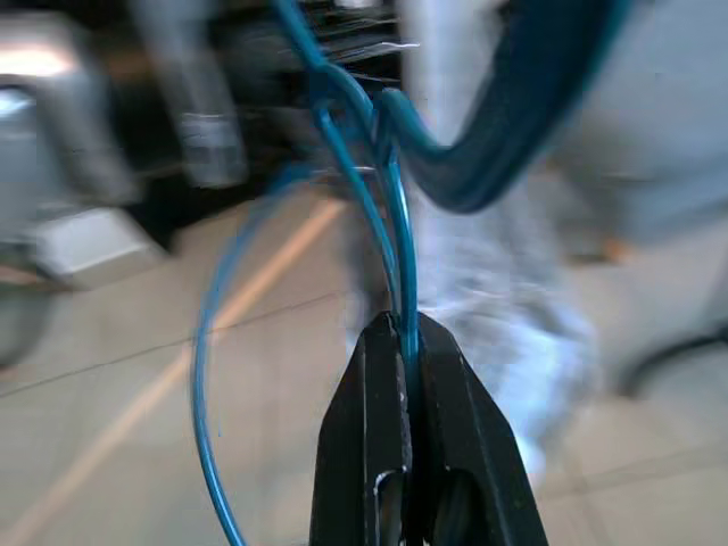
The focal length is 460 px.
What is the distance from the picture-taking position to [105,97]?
12.6 cm

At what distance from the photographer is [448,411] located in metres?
0.069

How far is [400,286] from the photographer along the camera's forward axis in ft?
0.274

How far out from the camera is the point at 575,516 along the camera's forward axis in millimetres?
750

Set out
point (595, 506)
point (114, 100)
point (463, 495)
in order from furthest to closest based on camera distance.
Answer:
1. point (595, 506)
2. point (114, 100)
3. point (463, 495)

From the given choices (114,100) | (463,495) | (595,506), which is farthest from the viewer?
(595,506)

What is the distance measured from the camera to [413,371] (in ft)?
0.262

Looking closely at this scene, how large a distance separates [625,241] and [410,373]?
90.6 cm

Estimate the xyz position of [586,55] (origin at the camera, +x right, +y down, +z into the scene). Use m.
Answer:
(0.036, -0.034, 0.074)

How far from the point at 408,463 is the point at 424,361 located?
18 millimetres

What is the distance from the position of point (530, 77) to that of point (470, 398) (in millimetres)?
55

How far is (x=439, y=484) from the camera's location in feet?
0.213

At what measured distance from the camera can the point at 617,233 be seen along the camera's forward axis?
2.793 feet

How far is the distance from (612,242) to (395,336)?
0.893m

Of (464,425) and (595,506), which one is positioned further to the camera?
(595,506)

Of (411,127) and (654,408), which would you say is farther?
(654,408)

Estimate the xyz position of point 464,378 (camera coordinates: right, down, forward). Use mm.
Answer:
(16, 18, 75)

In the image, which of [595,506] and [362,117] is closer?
[362,117]

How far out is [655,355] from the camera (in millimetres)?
844

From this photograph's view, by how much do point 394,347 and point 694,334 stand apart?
98.9cm

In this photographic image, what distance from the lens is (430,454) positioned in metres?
0.068

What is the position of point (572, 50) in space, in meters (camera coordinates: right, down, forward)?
(0.034, -0.036, 0.075)

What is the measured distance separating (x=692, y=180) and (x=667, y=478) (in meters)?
0.530
